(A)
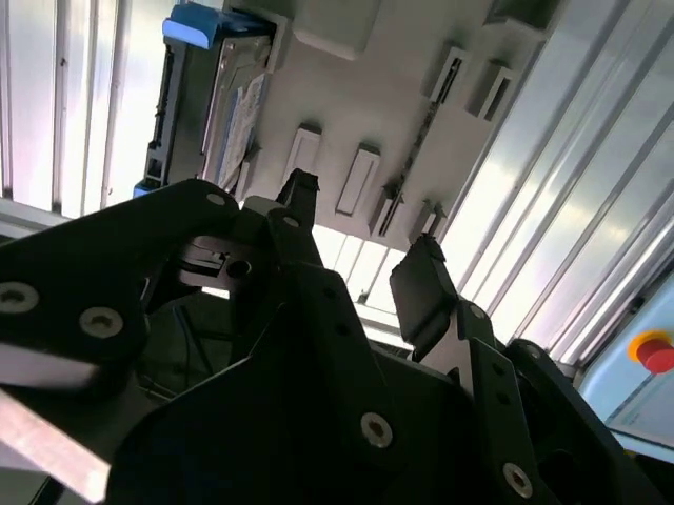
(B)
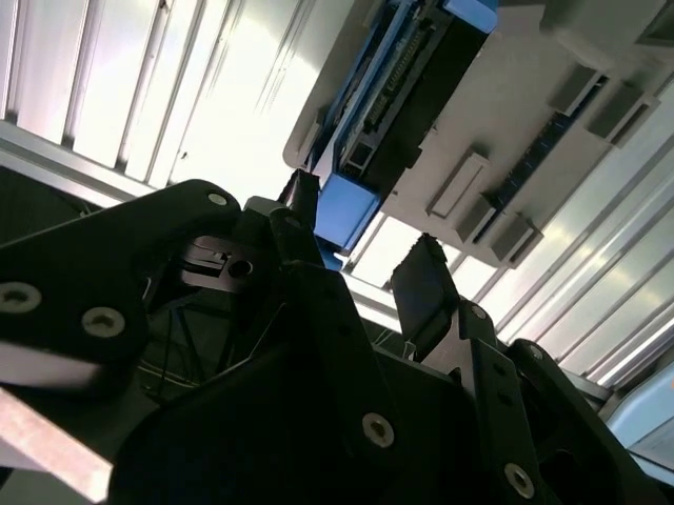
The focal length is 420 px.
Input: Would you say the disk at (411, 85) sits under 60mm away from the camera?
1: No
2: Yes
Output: 1: No
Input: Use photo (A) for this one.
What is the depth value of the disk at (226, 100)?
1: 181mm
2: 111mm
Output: 1: 181mm
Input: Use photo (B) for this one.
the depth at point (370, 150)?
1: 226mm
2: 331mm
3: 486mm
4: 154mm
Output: 4: 154mm
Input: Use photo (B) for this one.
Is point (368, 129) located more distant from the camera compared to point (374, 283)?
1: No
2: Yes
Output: 1: No
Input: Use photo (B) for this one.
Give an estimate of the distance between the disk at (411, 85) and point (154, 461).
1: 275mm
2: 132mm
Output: 2: 132mm
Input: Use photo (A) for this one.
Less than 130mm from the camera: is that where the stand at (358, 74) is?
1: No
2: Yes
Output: 1: No
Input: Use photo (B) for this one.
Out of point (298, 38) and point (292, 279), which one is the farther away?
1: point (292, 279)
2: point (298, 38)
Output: 2: point (298, 38)
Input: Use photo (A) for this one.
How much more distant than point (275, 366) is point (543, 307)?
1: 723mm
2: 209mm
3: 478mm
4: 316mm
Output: 4: 316mm
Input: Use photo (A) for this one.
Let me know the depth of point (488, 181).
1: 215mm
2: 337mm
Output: 2: 337mm
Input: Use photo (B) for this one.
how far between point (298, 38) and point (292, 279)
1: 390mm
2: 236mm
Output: 2: 236mm
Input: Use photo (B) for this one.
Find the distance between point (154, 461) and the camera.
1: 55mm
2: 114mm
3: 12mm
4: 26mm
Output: 1: 55mm
